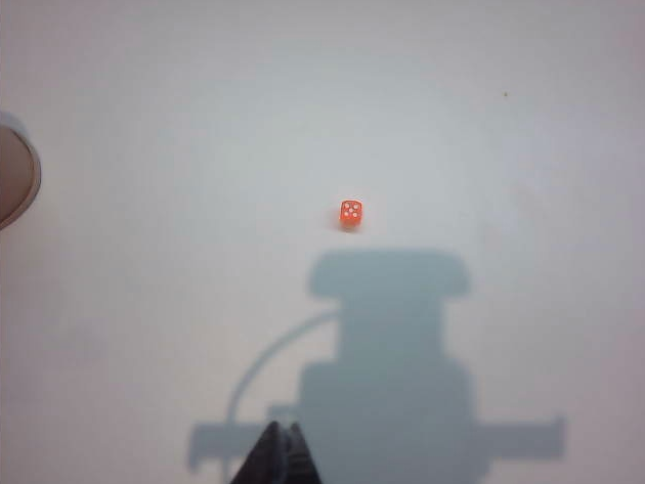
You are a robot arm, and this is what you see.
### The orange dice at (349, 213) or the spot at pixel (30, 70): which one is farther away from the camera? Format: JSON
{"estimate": "spot at pixel (30, 70)"}

